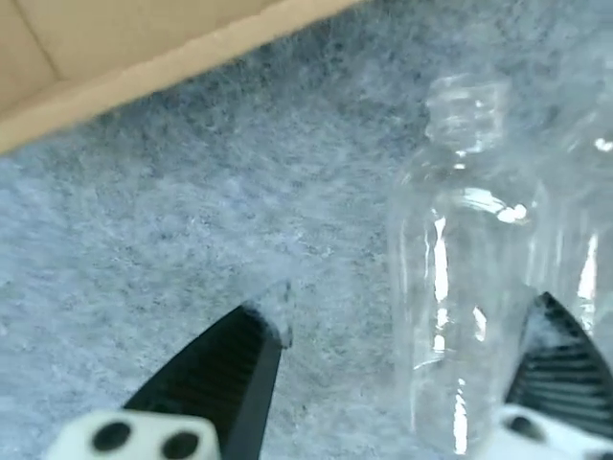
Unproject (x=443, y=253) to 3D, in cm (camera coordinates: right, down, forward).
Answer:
(4.7, 0.9, 14.8)

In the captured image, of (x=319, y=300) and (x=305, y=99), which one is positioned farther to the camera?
(x=319, y=300)

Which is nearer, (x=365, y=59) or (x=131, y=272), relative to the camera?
(x=365, y=59)

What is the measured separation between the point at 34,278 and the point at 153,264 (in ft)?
0.159

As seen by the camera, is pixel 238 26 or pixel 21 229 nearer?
pixel 238 26

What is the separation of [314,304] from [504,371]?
7.7 cm

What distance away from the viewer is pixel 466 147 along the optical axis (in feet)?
0.434

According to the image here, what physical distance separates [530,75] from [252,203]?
0.300ft

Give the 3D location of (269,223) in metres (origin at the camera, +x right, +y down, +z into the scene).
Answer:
(-0.013, -0.002, 0.148)

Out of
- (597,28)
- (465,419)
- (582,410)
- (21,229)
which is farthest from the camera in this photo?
(465,419)

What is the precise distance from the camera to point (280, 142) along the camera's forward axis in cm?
13.6

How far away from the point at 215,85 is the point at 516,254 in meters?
0.112

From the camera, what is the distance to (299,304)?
6.37 inches

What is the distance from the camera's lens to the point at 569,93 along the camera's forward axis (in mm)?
124

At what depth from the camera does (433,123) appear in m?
0.130

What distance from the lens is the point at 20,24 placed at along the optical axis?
117mm

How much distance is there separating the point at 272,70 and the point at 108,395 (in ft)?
0.508

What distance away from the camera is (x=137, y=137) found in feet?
0.455

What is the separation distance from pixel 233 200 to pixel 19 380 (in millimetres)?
134

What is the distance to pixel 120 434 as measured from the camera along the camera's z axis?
74mm

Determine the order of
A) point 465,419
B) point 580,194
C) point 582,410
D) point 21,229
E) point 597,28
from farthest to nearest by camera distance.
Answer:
point 465,419 > point 21,229 > point 580,194 > point 597,28 > point 582,410

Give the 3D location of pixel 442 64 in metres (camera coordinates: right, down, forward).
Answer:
(0.038, -0.046, 0.123)

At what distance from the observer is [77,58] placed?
128 mm
